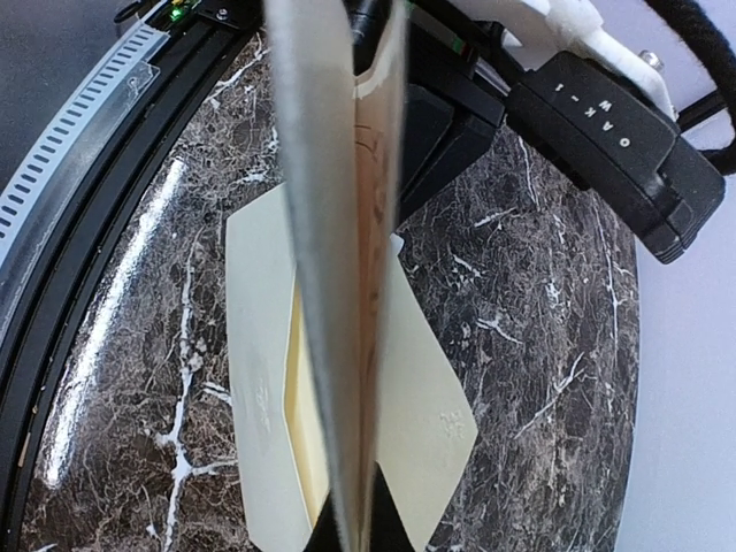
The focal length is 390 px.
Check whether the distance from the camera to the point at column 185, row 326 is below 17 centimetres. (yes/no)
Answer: No
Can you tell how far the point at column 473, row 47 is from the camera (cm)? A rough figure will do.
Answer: 10 centimetres.
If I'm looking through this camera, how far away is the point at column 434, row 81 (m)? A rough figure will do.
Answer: It's roughly 0.10 metres from the lens.
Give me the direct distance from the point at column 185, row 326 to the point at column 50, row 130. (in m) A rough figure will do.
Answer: 0.23 metres
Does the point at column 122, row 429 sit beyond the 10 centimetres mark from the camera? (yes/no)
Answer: Yes
